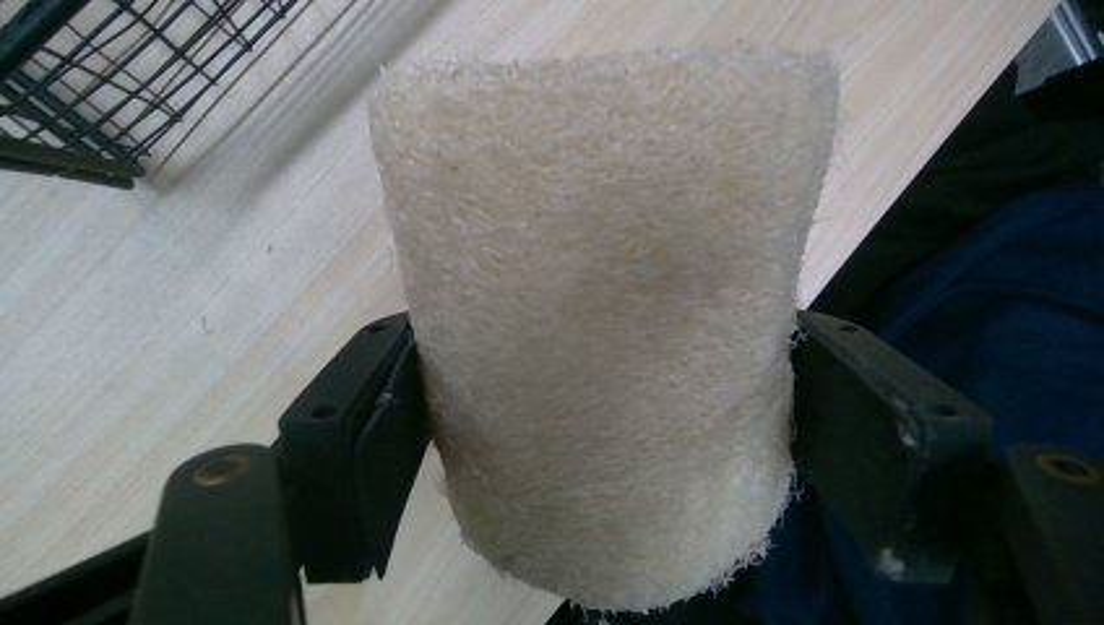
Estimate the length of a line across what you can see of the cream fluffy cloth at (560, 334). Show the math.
True size ≈ 5.1 cm
Edge pixels: (419, 342), (791, 322)
Size in the image = sqrt((791 - 419)^2 + (342 - 322)^2) = 373 px
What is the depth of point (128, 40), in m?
0.151
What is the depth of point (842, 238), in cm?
23.0
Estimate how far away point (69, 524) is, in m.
0.166
